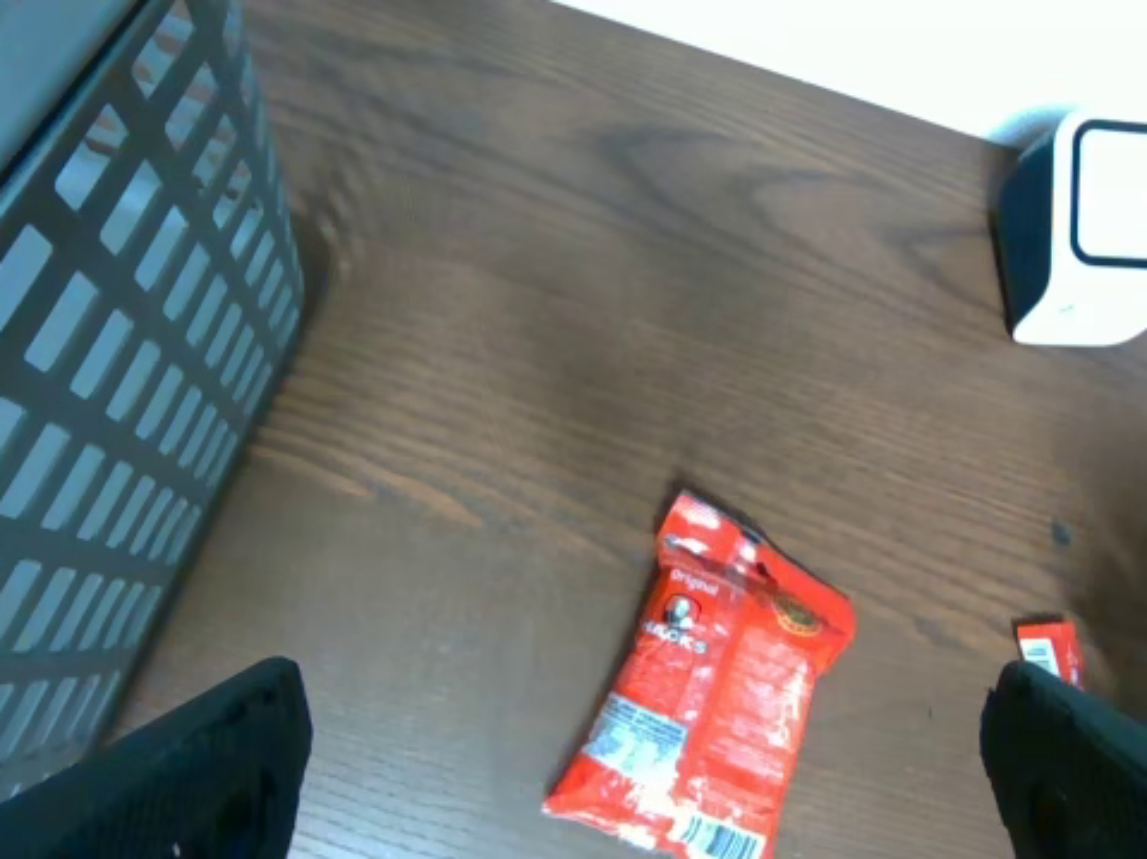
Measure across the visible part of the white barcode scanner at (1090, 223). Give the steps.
Actual size ≈ 13.9 cm
Opposite edges: (1090, 116), (1090, 345)
Size in pixels = 345 - 116 = 229 px
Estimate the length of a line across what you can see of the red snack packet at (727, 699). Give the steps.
Actual size ≈ 9.3 cm
Opposite edges: (627, 657), (804, 731)
Size in pixels = √((804 - 627)² + (731 - 657)²) = 192 px
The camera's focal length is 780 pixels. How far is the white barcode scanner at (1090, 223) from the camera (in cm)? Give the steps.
Distance = focal length × actual size / size in pixels = 780 × 13.9 / 229 = 47.3 cm
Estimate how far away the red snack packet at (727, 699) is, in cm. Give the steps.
Distance = focal length × actual size / size in pixels = 780 × 9.3 / 192 = 37.8 cm
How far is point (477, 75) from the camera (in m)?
0.497
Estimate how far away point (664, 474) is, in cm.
43.7
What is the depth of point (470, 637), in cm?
39.5
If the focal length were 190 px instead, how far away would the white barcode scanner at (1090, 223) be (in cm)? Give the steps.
Distance = focal length × actual size / size in pixels = 190 × 13.9 / 229 = 11.5 cm
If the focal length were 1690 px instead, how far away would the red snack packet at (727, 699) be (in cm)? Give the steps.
Distance = focal length × actual size / size in pixels = 1690 × 9.3 / 192 = 81.9 cm
